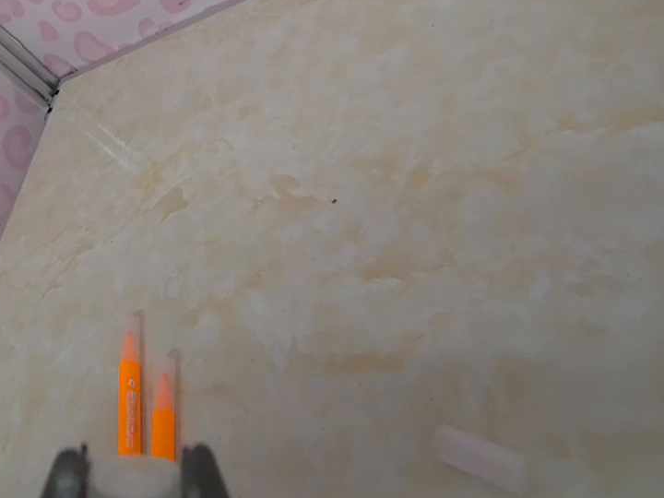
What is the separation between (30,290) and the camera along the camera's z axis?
57.0 centimetres

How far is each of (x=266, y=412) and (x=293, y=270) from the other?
0.087 metres

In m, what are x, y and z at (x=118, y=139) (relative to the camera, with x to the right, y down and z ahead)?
(-0.218, -0.103, 0.611)

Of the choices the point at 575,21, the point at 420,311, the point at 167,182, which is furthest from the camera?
the point at 167,182

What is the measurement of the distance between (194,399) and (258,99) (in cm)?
23.8

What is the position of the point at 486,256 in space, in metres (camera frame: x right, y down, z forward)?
(0.075, 0.000, 0.382)

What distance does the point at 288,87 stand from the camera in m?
0.521

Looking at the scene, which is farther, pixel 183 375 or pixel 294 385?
pixel 183 375

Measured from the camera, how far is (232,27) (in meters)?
0.601

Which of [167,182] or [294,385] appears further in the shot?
[167,182]

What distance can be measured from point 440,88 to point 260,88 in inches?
6.24

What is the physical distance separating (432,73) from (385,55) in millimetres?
45

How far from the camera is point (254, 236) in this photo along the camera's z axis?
1.526 feet

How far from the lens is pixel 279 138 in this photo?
0.496m

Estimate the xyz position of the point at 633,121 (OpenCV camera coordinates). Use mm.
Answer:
(146, -66, 379)

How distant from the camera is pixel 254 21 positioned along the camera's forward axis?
0.587m

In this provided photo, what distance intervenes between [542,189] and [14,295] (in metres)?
0.470

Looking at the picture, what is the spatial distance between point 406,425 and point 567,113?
0.602 ft

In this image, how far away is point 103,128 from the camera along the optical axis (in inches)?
25.11

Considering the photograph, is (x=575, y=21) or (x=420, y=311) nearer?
(x=420, y=311)

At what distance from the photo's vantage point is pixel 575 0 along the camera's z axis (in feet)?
1.408

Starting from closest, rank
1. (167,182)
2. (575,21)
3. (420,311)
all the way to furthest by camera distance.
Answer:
1. (420,311)
2. (575,21)
3. (167,182)

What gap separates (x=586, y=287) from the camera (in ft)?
1.163
